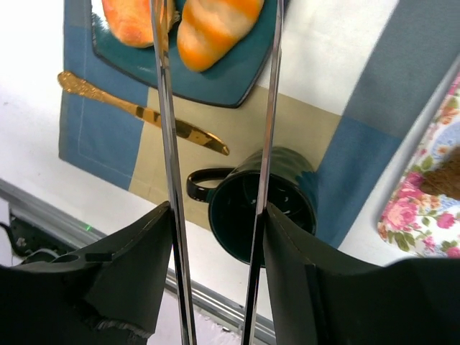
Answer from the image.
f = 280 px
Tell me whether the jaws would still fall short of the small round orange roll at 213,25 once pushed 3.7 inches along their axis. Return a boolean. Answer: True
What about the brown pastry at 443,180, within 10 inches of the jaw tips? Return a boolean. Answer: True
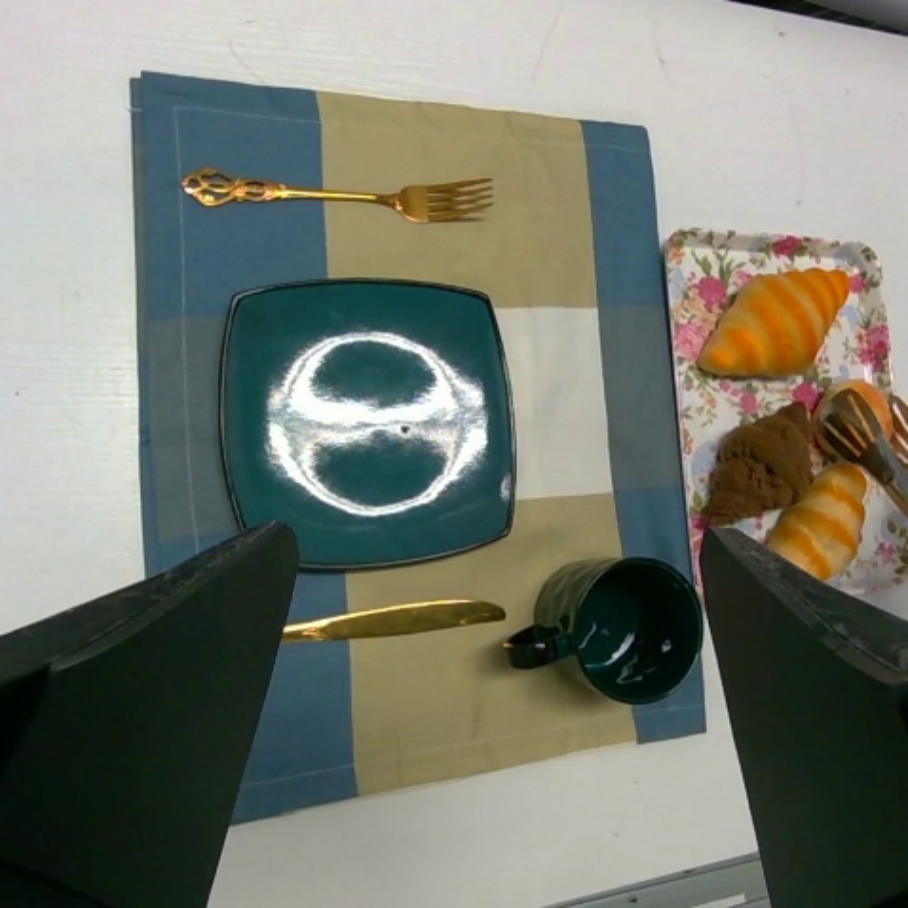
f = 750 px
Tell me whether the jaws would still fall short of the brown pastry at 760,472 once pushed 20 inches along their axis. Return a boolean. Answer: False
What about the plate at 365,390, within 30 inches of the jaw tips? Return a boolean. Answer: True
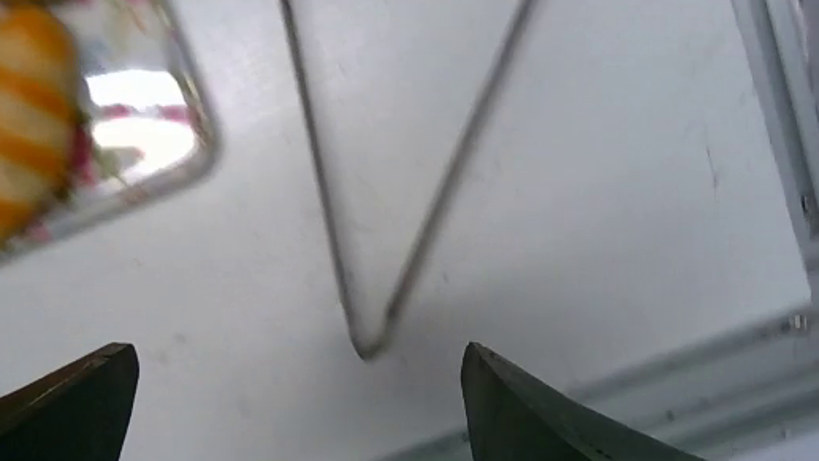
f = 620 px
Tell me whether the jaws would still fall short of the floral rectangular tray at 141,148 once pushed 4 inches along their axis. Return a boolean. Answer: True
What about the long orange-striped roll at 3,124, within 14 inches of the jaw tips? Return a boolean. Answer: True
